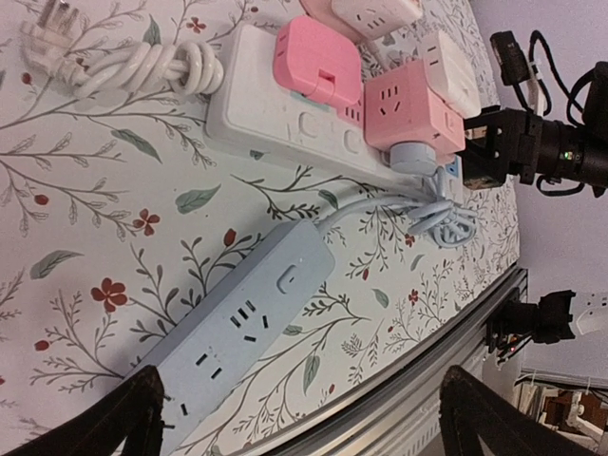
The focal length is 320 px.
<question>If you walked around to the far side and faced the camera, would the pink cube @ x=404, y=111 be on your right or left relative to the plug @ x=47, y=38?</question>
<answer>Left.</answer>
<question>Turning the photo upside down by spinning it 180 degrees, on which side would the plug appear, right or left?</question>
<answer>Right.</answer>
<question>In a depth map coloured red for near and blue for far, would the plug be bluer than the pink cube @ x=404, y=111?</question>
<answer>No.</answer>
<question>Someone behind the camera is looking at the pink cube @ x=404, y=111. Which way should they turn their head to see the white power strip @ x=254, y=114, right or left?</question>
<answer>Left.</answer>
